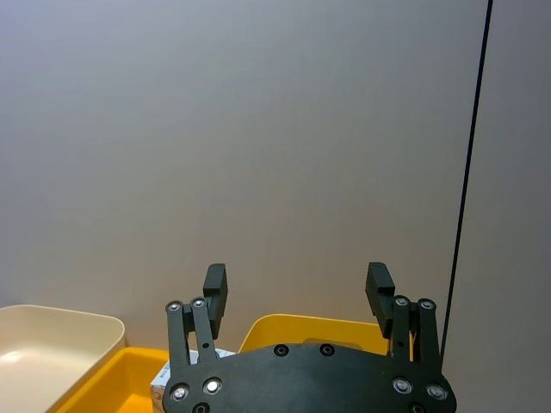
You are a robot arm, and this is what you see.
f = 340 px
Tell me the distance from the camera to the spot at pixel (135, 245).
A: 18.5 inches
B: 28.1 inches
=> A
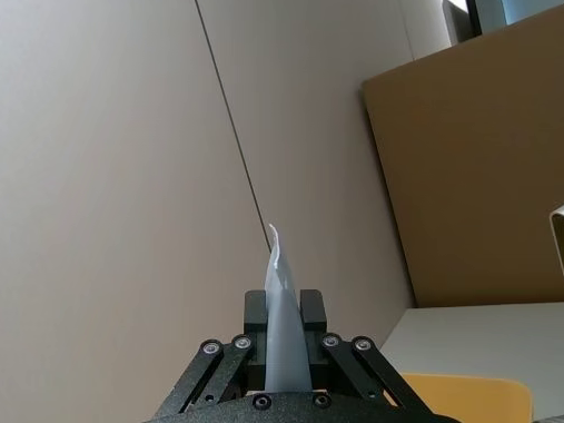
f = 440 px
Tell me the distance from the camera to the spot at pixel (156, 167).
A: 9.4 inches
B: 13.2 inches
C: 26.2 inches
D: 18.6 inches
=> D
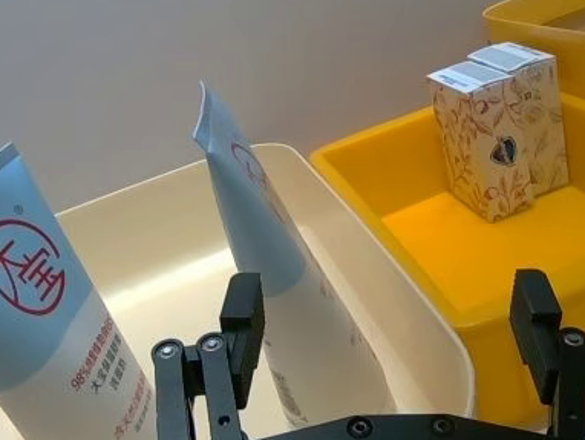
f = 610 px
Tell me the distance from the camera to the spot at pixel (562, 197).
A: 10.7 inches
B: 23.8 inches
C: 16.0 inches
D: 35.5 inches
=> C
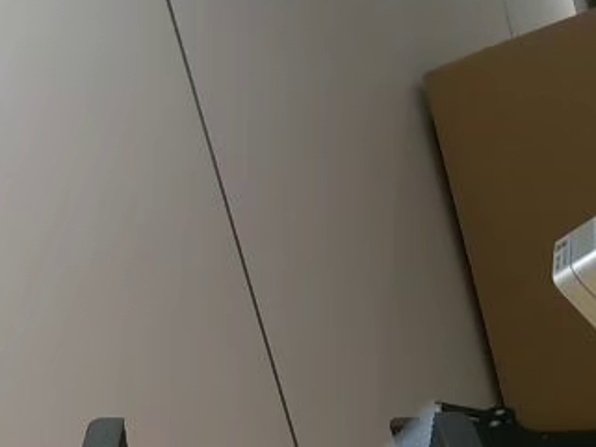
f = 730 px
Tell me the distance from the camera to the spot at pixel (129, 410).
A: 18.5 inches
B: 12.4 inches
C: 27.4 inches
=> A
